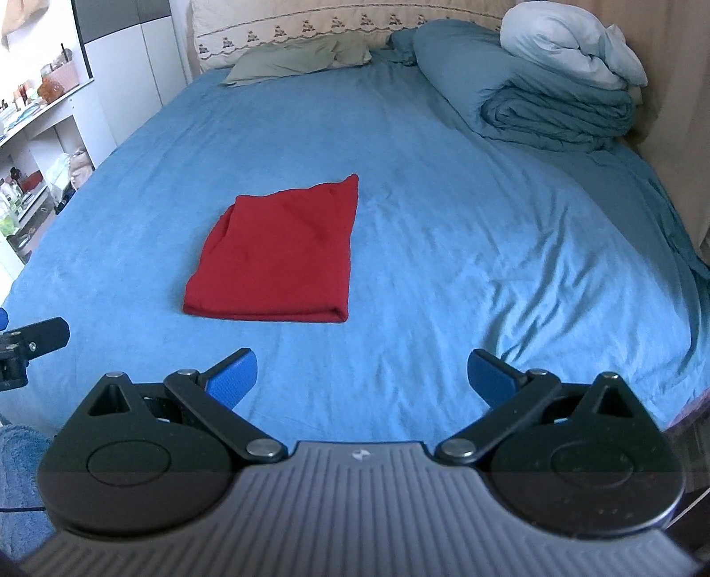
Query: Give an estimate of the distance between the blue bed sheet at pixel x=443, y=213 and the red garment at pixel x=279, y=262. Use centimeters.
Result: 26.6 cm
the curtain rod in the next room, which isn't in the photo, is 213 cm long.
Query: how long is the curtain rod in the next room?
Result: the curtain rod is 213 cm long.
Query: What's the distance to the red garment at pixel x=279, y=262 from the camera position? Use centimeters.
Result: 43.1 cm
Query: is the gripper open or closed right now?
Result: open
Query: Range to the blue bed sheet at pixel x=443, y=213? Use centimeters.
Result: 50.9 cm
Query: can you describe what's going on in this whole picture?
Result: a two-fingered gripper with blue pads hangs over a bed covered in a blue sheet, with a piece of red cloth lying near the middle. bundled bedding is piled at the far right and a pillow lies by the patterned headboard. there's a cluttered white shelf on the left.
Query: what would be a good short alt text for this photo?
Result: a robot gripper facing a red cloth laid out on a blue bed.
